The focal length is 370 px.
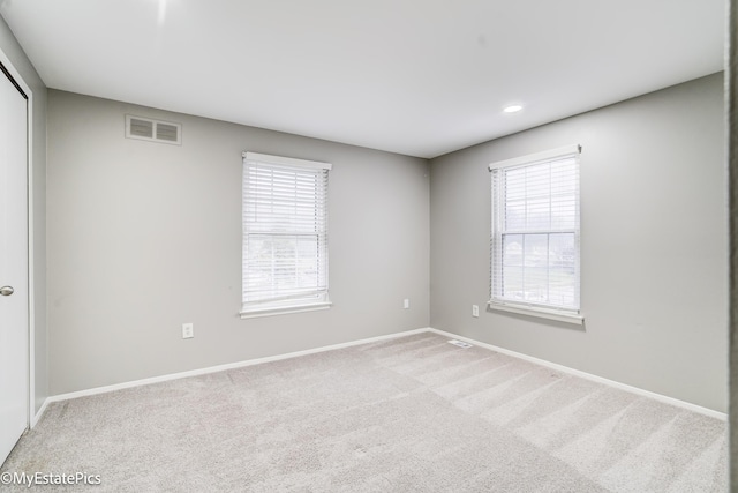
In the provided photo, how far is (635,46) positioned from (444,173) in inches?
104

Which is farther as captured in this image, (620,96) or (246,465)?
(620,96)

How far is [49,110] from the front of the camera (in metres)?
2.81

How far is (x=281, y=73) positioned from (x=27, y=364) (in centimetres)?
255

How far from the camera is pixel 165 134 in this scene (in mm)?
3252

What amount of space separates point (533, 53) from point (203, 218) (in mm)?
2985

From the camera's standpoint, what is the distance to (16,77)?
2162mm

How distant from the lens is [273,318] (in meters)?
3.83

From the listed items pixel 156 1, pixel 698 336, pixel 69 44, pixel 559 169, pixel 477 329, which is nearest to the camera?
pixel 156 1

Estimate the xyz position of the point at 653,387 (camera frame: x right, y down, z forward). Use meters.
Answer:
(2.24, 1.11, 2.89)

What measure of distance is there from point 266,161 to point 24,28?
1937 mm

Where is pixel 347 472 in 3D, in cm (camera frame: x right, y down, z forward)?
(-12, 122, 198)

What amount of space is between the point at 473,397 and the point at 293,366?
1730 mm

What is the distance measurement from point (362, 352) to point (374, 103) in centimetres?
258

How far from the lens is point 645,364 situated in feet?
9.64

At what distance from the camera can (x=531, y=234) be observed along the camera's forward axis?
149 inches

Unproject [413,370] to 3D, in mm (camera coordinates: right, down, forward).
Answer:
(426, 1183, 3518)

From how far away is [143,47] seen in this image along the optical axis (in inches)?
90.3

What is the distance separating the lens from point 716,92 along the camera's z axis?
256cm

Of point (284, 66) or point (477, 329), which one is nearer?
point (284, 66)

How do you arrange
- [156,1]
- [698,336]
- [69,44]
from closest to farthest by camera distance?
[156,1] → [69,44] → [698,336]

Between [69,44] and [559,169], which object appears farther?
[559,169]

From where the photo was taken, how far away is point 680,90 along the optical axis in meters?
2.74
